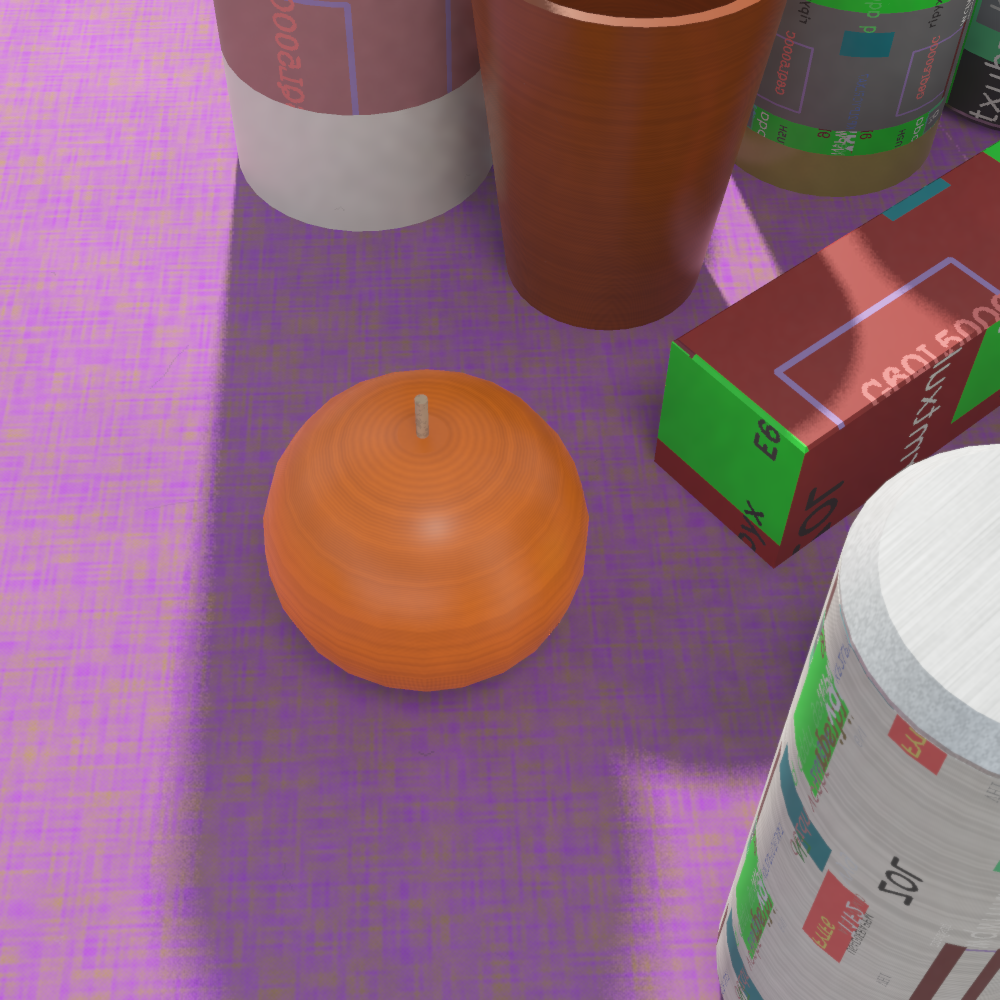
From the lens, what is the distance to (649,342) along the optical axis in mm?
397

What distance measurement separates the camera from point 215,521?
0.359m

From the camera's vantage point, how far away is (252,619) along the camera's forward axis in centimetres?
34.2

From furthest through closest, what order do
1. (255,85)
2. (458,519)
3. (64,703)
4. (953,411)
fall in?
(255,85) → (953,411) → (64,703) → (458,519)

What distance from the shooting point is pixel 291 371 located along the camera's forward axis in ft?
1.276

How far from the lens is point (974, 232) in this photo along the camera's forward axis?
0.360 m

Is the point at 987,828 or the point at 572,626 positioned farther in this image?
the point at 572,626

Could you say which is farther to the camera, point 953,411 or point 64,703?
point 953,411

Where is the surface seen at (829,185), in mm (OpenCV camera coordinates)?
(94, -90, 429)

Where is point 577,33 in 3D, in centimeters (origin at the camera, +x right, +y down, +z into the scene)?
(1.6, -9.8, 31.6)

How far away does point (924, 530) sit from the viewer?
0.193 metres

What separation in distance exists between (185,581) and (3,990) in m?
0.098

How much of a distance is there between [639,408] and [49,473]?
0.147 m

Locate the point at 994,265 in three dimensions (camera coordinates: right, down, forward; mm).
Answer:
(116, -55, 353)

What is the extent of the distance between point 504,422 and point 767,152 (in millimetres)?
170

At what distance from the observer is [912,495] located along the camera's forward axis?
196 mm

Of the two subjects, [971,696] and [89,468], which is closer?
[971,696]

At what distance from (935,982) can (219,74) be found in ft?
1.143

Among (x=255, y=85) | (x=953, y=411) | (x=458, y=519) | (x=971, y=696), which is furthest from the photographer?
(x=255, y=85)

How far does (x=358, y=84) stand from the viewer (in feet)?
1.254

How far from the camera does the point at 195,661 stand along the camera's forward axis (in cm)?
33.5

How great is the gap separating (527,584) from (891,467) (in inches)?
4.42

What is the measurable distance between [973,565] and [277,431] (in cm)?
22.1
